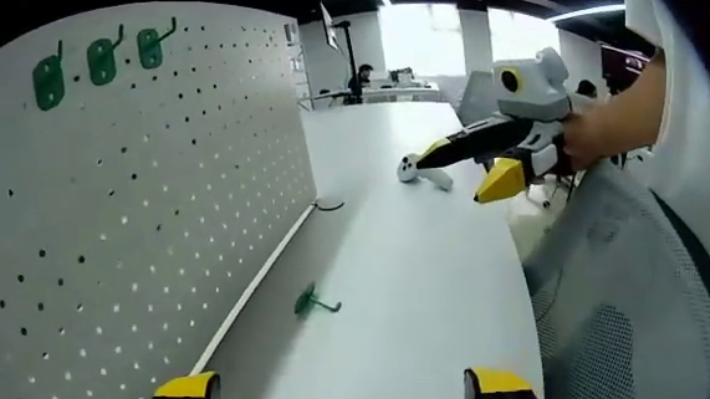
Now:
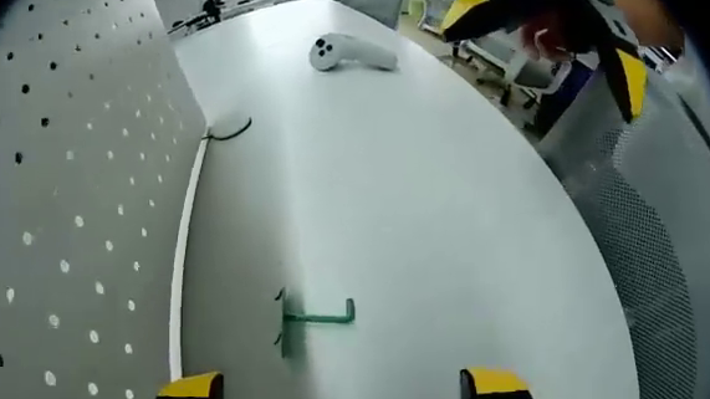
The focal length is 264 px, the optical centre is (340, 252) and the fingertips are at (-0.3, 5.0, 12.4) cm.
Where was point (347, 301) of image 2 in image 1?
[338, 302]
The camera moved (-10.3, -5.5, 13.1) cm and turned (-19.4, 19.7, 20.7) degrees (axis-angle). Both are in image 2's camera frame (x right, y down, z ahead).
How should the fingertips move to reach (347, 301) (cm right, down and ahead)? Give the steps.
Match in image 1: (338, 302)
Lens distortion: small
Corrected for the turn = (338, 302) rotated by (19.4, -19.7, -20.7) degrees = (247, 228)
Disparity in x = 247 - 347 = -100 px
Pixels from centre = 247 - 340 = -93 px
Depth = (focal length · move right - pixels from centre · move ahead) / disparity = (264 · (-10.3) - (-93) · 13.1) / (-100) = (-2719.2 - (-1218.3)) / (-100) = -1500.9 / (-100) = 15.0 cm
Right of the camera = (x - centre x) · depth / focal length = (347 - 340) · 15.0 / 264 = 0.4 cm
Down from the camera = (y - centre y) · depth / focal length = (301 - 252) · 15.0 / 264 = 2.8 cm
Offset = (right, down, depth) - fingertips = (0.4, 2.8, 15.0) - (-0.3, 5.0, 12.4) = (0.7, -2.2, 2.6) cm
Between the fingers? no
